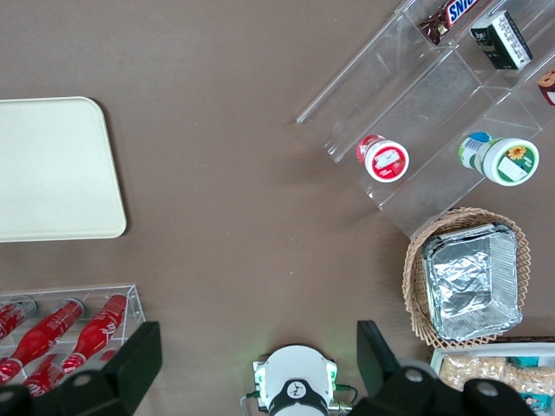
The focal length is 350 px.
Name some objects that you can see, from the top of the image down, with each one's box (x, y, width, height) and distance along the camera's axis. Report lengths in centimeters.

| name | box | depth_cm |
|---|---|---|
| clear plastic organizer | [297, 0, 258, 237] | 57.3 |
| clear plastic bin | [297, 13, 145, 148] | 57.2 |
| white plastic container | [356, 134, 53, 49] | 42.6 |
| brown wicker basket | [402, 208, 129, 140] | 65.8 |
| silver foil package | [422, 222, 100, 119] | 60.4 |

